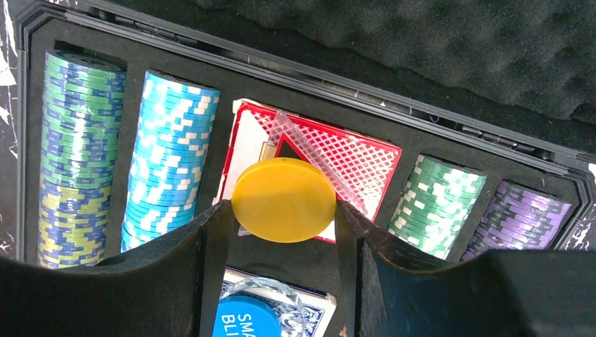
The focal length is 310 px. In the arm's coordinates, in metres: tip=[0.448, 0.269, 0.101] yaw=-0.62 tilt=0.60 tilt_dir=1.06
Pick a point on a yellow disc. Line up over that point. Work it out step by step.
Yellow disc: pixel (284, 190)
Going straight down, the gripper lands at: (282, 207)
Gap right in the image ≈ 0.002 m
Gap up in the image ≈ 0.010 m
Image right, in the arm's axes = (cos(yaw), sin(yaw)) = (cos(-0.62), sin(-0.62)) = (0.814, -0.581)
Image up, in the arm's axes = (-sin(yaw), cos(yaw)) = (0.581, 0.814)
Move = gap right × image right + gap up × image up = 0.002 × (0.814, -0.581) + 0.010 × (0.581, 0.814) = (0.007, 0.007) m
Goal = tip + move = (0.448, 0.269) + (0.007, 0.007) = (0.455, 0.276) m
Distance to move = √(0.007² + 0.007²) = 0.010 m
Already lined up (within 0.02 m)? 0.010 < 0.02, so yes
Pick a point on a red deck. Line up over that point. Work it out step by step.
Red deck: pixel (355, 150)
Going straight down, the gripper lands at: (282, 207)
Gap right in the image ≈ 0.037 m
Gap up in the image ≈ 0.024 m
Image right, in the arm's axes = (cos(yaw), sin(yaw)) = (cos(-0.62), sin(-0.62)) = (0.814, -0.581)
Image up, in the arm's axes = (-sin(yaw), cos(yaw)) = (0.581, 0.814)
Move = gap right × image right + gap up × image up = 0.037 × (0.814, -0.581) + 0.024 × (0.581, 0.814) = (0.044, -0.002) m
Goal = tip + move = (0.448, 0.269) + (0.044, -0.002) = (0.492, 0.267) m
Distance to move = √(0.044² + (-0.002)²) = 0.044 m
Already lined up (within 0.02 m)? 0.044 ≥ 0.02, so no
